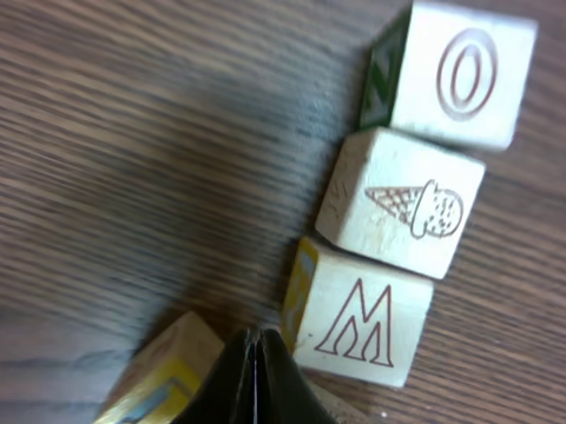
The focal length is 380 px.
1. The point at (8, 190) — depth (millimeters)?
112 mm.
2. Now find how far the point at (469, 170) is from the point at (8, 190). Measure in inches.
5.2 in.
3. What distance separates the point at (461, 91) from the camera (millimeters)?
93 mm.
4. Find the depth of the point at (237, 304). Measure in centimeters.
12.4 cm.
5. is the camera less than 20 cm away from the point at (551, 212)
Yes.
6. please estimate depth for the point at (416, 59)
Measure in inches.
3.6 in.
